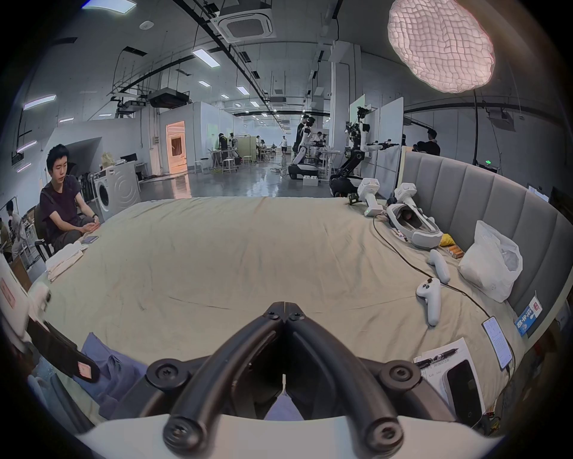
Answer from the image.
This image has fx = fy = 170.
Locate a headset with one point.
Answer:
(414, 223)
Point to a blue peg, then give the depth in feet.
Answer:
No blue peg in this image
